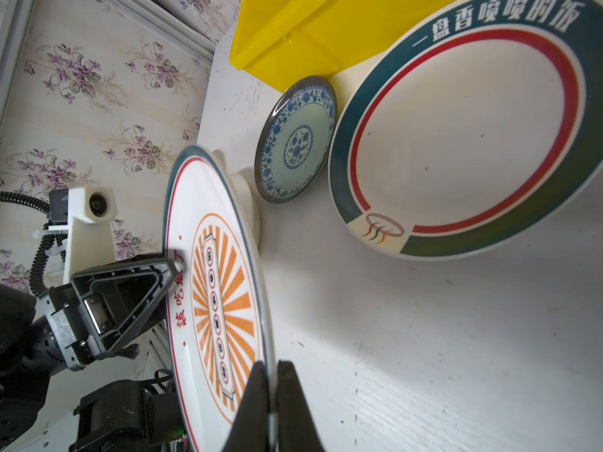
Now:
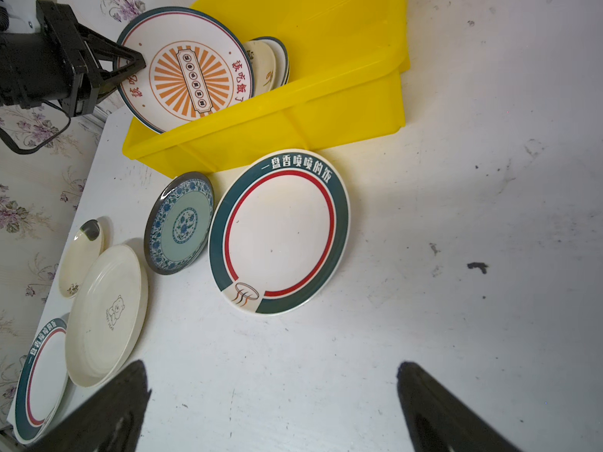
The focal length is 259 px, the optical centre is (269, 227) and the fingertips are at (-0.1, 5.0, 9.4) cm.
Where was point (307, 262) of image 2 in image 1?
[504, 182]
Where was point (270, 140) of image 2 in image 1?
out of view
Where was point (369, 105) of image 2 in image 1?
out of view
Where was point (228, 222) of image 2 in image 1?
[356, 134]
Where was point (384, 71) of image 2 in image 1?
out of view
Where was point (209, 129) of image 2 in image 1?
out of view
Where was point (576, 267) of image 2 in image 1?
out of view
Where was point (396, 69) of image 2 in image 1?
out of view
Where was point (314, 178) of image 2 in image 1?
[529, 33]
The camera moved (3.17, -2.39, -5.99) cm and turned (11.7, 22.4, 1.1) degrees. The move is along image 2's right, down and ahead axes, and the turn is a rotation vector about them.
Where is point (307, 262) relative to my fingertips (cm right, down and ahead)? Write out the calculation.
Same point in image 1: (504, 182)
Lens distortion: small
Corrected for the turn = (504, 182) rotated by (-11.7, -22.4, -1.1) degrees = (360, 237)
Shift in x = 360 − 307 = 53 px
Pixels from centre = 360 − 269 = 91 px
Depth = (focal length × move right − pixels from centre × move ahead) ÷ shift = (259 × 3.17 − 91 × (-5.99)) ÷ 53 = (821.03 − (-545.09)) ÷ 53 = 1366.12 ÷ 53 = 25.8 cm
Right of the camera ≈ 3.8 cm
Down from the camera ≈ 3.3 cm
Offset = (right, down, depth) − fingertips = (3.8, 3.3, 25.8) − (-0.1, 5.0, 9.4) = (3.9, -1.7, 16.4) cm
Would the fingertips close on that exact spot? no
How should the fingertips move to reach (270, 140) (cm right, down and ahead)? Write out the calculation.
Same point in image 1: out of view, so can't triangulate
Depth by eye ≈ 30.0 cm
Right of the camera ≈ 0.1 cm
Down from the camera ≈ -9.5 cm
Offset = (right, down, depth) − fingertips = (0.1, -9.5, 30.0) − (-0.1, 5.0, 9.4) = (0.2, -14.5, 20.6) cm
Would the fingertips close on that exact spot? no
